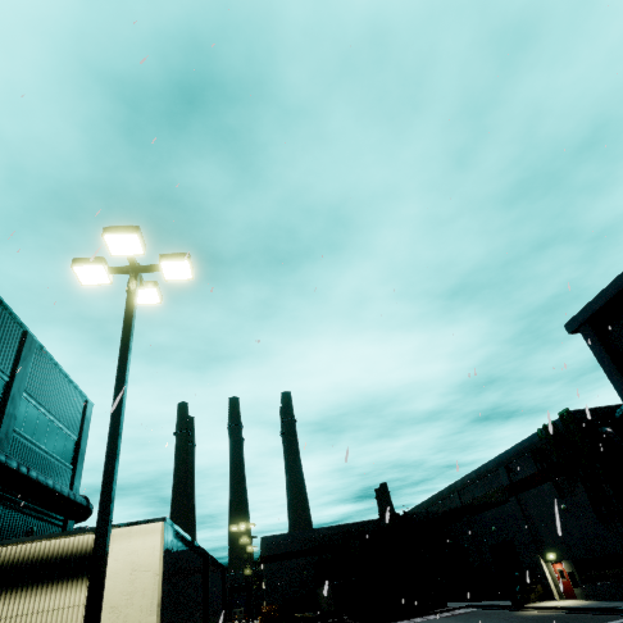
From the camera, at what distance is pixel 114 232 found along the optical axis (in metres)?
8.07

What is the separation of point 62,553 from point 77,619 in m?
1.14

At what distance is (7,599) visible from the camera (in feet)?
23.9

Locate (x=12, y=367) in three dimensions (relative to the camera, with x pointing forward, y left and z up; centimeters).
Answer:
(1768, 1292, -237)

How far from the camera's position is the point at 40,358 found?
20143 millimetres

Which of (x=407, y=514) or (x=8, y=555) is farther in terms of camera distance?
(x=407, y=514)

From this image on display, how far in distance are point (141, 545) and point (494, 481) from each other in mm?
39641

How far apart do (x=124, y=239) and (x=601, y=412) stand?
33.1 metres

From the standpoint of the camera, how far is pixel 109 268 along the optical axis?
899 cm

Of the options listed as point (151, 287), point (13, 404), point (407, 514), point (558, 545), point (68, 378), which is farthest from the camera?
point (407, 514)

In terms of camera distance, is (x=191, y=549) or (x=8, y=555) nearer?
(x=8, y=555)

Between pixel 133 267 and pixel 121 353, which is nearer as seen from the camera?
pixel 121 353

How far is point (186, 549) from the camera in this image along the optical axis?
11556 millimetres

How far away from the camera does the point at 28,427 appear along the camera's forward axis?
19.0m

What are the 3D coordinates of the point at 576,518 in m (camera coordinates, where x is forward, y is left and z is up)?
(29.82, -18.84, -14.68)

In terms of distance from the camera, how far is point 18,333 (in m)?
18.3

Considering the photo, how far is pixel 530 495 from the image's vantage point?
114 feet

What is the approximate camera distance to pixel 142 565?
757 centimetres

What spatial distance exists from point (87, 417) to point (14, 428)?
763 centimetres

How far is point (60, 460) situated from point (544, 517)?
3464 centimetres

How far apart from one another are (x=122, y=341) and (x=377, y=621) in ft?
150

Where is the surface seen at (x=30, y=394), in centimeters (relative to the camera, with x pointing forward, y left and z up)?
(1903, 1304, -379)

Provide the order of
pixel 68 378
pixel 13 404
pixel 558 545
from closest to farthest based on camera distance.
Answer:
1. pixel 13 404
2. pixel 68 378
3. pixel 558 545
